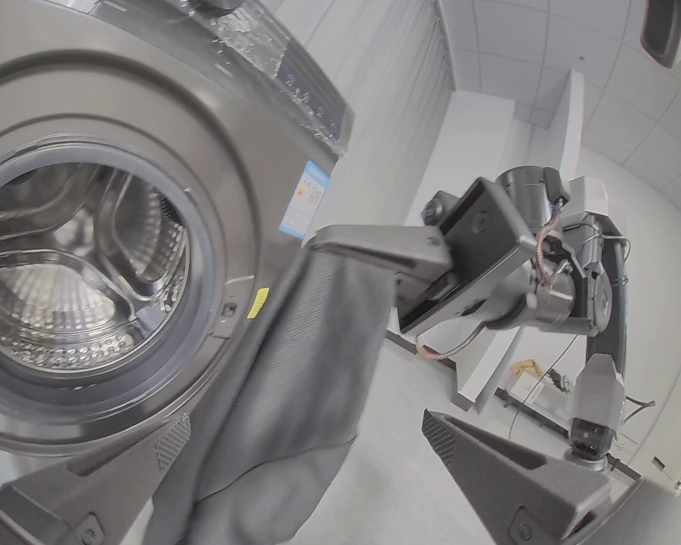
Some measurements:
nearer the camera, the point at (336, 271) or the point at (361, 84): the point at (336, 271)
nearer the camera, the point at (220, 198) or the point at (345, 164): the point at (220, 198)
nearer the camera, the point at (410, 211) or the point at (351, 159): the point at (351, 159)
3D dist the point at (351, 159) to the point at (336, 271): 135.5 cm
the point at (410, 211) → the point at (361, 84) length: 152.1 cm
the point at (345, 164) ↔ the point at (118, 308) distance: 123.4 cm
